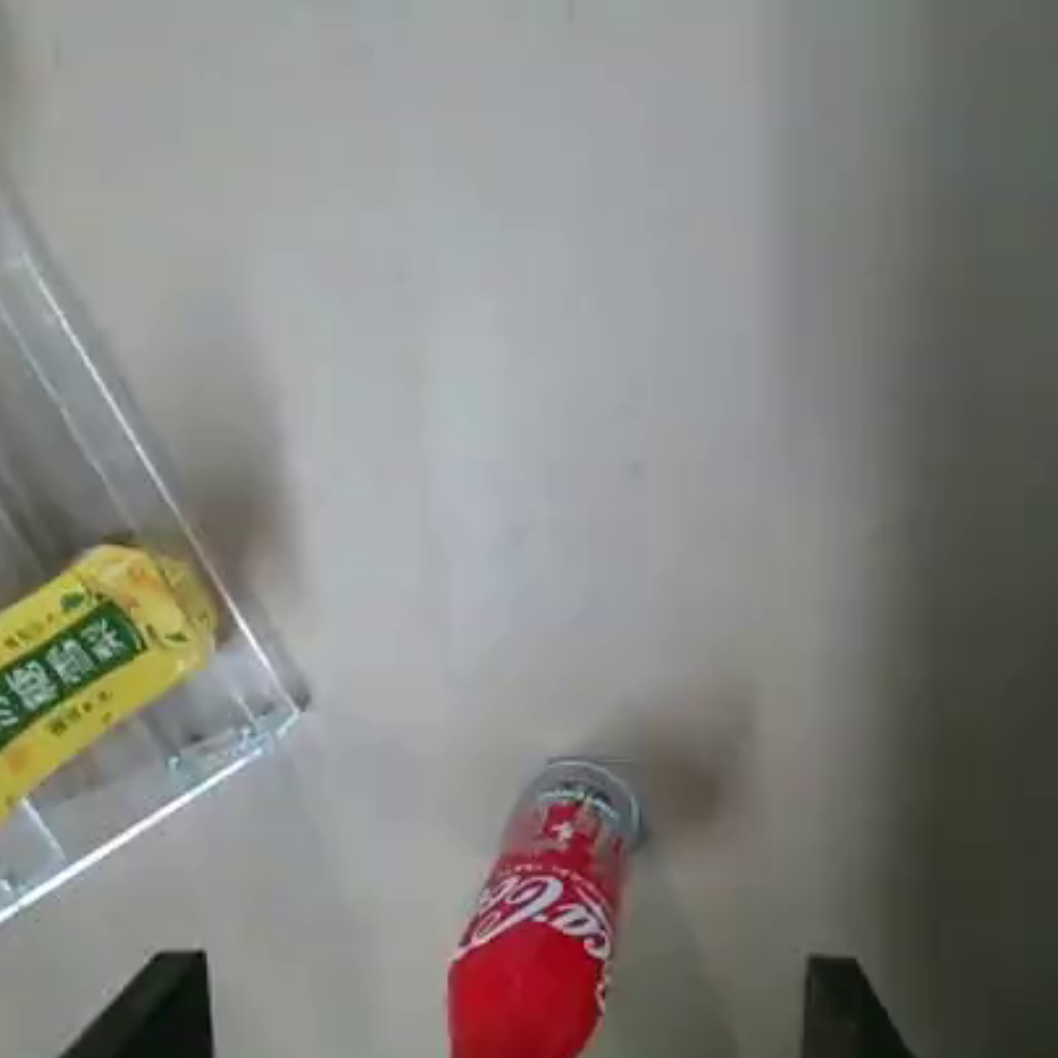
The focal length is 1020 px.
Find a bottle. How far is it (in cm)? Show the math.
Location: (530, 962)
Opposite edges: (452, 967), (599, 1016)
Size in pixels = √((599 − 452)² + (1016 − 967)²) = 155 px
Actual size ≈ 4.9 cm
Depth = focal length × actual size / size in pixels = 1020 × 4.9 / 155 = 32.2 cm
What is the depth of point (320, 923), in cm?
47.8
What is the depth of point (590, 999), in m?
0.320
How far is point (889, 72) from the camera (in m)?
0.311
